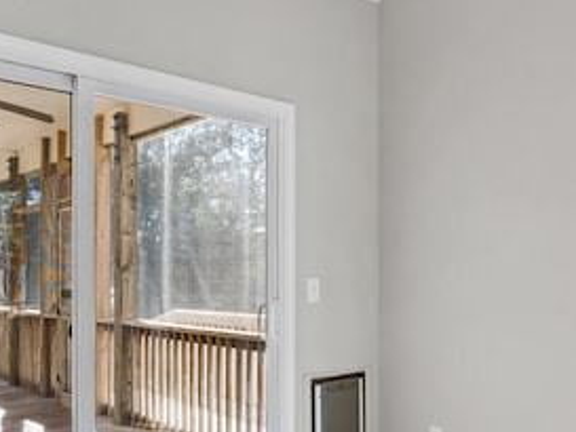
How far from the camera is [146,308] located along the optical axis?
3079 mm

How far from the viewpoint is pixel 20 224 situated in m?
2.85

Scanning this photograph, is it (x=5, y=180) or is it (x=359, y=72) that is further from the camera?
(x=359, y=72)

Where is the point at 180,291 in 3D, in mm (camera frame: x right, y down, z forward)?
(-486, 363, 3199)

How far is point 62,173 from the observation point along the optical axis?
2.94 meters

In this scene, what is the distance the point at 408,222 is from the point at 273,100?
991mm

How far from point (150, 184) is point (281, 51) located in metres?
1.01

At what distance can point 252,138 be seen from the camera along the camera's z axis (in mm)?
3498

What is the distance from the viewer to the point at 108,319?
117 inches

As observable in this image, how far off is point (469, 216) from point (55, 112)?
77.1 inches

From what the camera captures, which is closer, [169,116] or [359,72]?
[169,116]

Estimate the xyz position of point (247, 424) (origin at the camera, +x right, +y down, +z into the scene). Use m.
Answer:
(-0.19, 1.07, 3.38)

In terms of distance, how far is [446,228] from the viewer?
3490mm

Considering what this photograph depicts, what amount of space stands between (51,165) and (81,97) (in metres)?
0.30

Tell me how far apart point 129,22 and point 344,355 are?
6.50 ft

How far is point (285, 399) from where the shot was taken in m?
3.43

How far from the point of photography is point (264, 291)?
347 centimetres

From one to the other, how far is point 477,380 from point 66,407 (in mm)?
1916

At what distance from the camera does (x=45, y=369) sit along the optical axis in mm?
2853

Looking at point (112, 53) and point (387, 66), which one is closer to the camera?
point (112, 53)

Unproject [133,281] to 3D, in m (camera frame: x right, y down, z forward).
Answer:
(-0.66, 0.30, 3.06)
